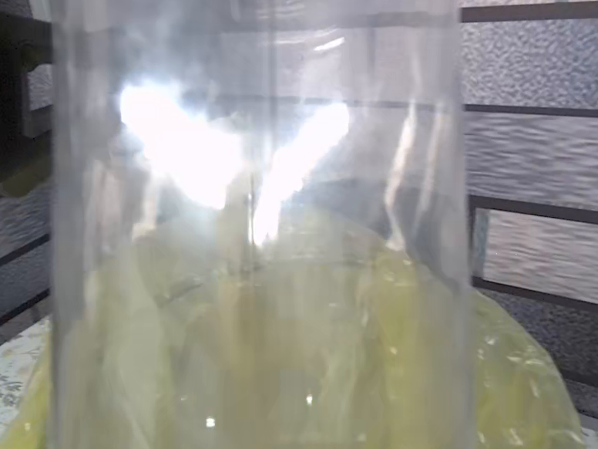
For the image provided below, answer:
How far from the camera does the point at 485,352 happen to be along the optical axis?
0.280 metres

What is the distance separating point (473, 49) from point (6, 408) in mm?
671

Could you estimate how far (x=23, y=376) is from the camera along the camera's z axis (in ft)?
2.216

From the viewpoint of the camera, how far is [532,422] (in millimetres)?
242

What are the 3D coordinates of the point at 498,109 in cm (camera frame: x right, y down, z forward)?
(19.9, -10.6, 54.3)

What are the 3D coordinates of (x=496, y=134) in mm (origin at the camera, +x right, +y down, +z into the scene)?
(200, -85, 552)

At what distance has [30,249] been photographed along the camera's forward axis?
821mm

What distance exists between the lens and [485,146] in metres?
0.561

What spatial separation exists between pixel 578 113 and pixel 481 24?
0.393ft

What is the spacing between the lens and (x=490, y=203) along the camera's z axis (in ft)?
1.906

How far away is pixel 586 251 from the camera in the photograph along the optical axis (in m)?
0.552

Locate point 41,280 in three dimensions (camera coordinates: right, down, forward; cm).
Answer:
(-44.0, 9.0, 84.8)

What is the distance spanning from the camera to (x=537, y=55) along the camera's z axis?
0.508 metres

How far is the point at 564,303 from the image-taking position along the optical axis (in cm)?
58.2

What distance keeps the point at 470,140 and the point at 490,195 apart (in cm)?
6.0
